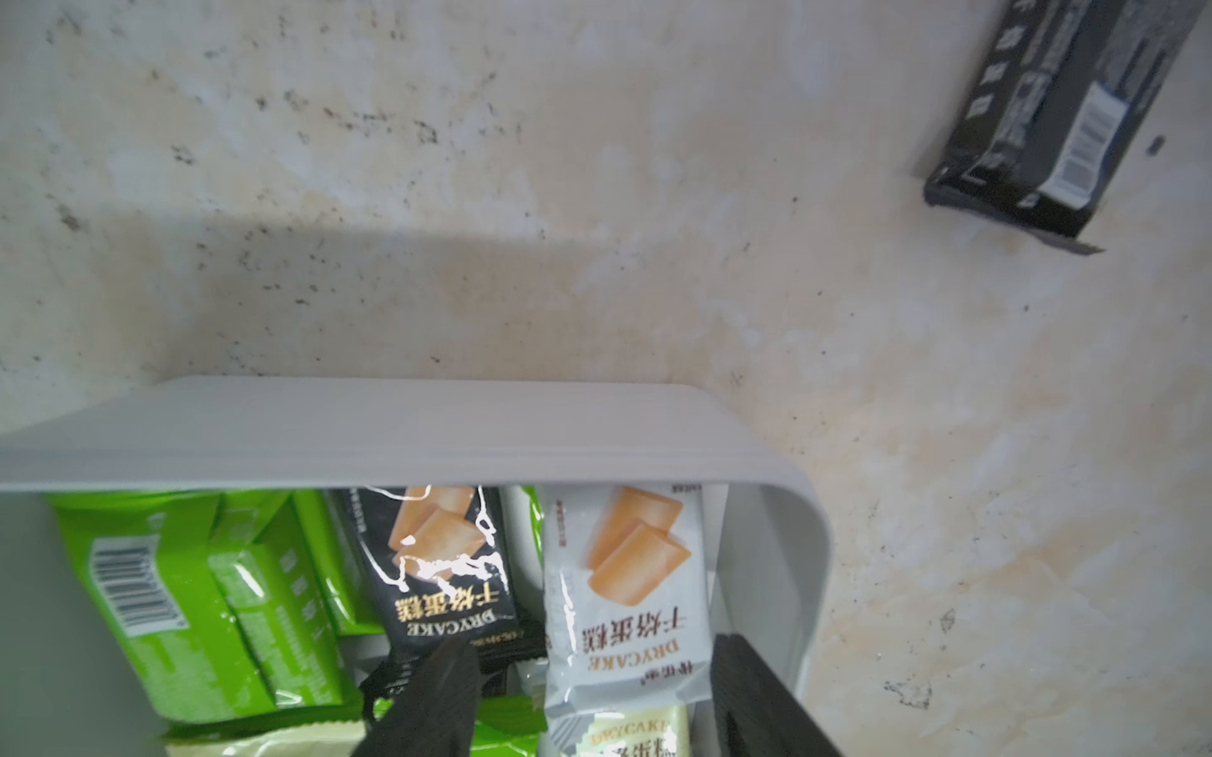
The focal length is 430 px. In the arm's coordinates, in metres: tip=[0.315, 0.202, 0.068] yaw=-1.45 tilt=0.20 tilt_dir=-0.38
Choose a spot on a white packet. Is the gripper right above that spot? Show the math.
White packet: pixel (625, 569)
Where the gripper would land: (593, 574)
Offset right in the image ≈ 0.009 m
Offset up in the image ≈ 0.000 m
Image right, in the arm's axes = (cos(yaw), sin(yaw)) = (cos(-1.45), sin(-1.45)) = (0.121, -0.993)
Image up, in the arm's axes = (-sin(yaw), cos(yaw)) = (0.993, 0.121)
Move = offset right * image right + offset up * image up = 0.009 * (0.121, -0.993) + 0.000 * (0.993, 0.121) = (0.001, -0.009) m
Goal = tip + move = (0.315, 0.202) + (0.001, -0.009) = (0.316, 0.193) m
Distance to move = sqrt(0.001^2 + (-0.009)^2) = 0.009 m
Lined up (within 0.02 m)? 0.009 < 0.02, so yes
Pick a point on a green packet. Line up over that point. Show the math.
Green packet: pixel (338, 569)
Where the gripper would land: (593, 574)
Offset right in the image ≈ -0.073 m
Offset up in the image ≈ -0.007 m
Image right, in the arm's axes = (cos(yaw), sin(yaw)) = (cos(-1.45), sin(-1.45)) = (0.121, -0.993)
Image up, in the arm's axes = (-sin(yaw), cos(yaw)) = (0.993, 0.121)
Move = offset right * image right + offset up * image up = -0.073 * (0.121, -0.993) + (-0.007) * (0.993, 0.121) = (-0.016, 0.072) m
Goal = tip + move = (0.315, 0.202) + (-0.016, 0.072) = (0.299, 0.274) m
Distance to move = sqrt((-0.016)^2 + 0.072^2) = 0.074 m
Lined up before moving (within 0.02 m)? 0.074 >= 0.02, so no
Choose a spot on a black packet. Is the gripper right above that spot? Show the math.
Black packet: pixel (1079, 58)
Where the gripper would land: (593, 574)
Offset right in the image ≈ 0.126 m
Offset up in the image ≈ 0.122 m
Image right, in the arm's axes = (cos(yaw), sin(yaw)) = (cos(-1.45), sin(-1.45)) = (0.121, -0.993)
Image up, in the arm's axes = (-sin(yaw), cos(yaw)) = (0.993, 0.121)
Move = offset right * image right + offset up * image up = 0.126 * (0.121, -0.993) + 0.122 * (0.993, 0.121) = (0.136, -0.110) m
Goal = tip + move = (0.315, 0.202) + (0.136, -0.110) = (0.451, 0.092) m
Distance to move = sqrt(0.136^2 + (-0.110)^2) = 0.175 m
Lined up (within 0.02 m)? 0.175 >= 0.02, so no
